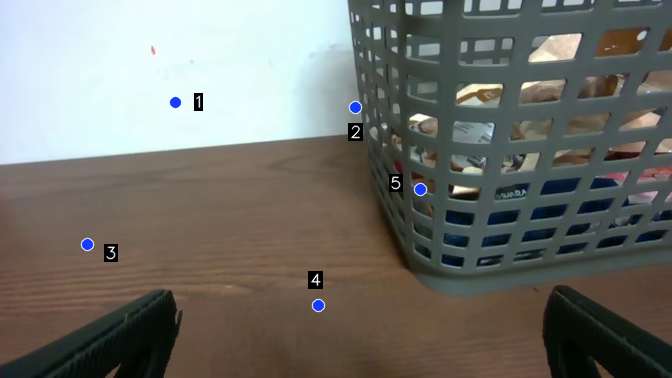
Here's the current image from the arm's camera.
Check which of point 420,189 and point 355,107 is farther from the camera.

point 355,107

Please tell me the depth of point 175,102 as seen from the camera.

56.2 cm

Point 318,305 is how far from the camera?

30.3 cm

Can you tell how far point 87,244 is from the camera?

38.9 cm

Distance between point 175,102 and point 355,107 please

30.2 cm

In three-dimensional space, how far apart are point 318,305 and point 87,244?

28.8 cm

